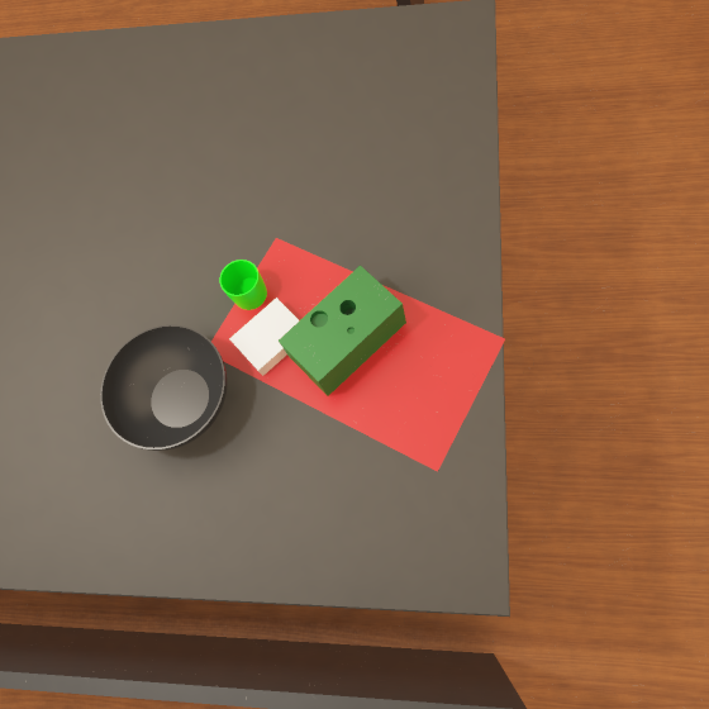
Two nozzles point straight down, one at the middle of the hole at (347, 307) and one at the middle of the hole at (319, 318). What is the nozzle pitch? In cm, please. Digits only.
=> 4.8
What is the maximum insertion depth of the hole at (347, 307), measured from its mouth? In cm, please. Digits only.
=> 3.6
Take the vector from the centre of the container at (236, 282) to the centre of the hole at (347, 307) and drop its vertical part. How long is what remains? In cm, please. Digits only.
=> 19.4
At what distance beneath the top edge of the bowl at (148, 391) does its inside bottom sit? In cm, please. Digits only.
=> 7.2
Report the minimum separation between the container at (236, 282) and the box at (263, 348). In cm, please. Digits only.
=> 2.2
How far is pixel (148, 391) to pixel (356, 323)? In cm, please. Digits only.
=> 36.8
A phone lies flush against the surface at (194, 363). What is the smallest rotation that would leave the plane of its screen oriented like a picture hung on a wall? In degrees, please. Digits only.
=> 52
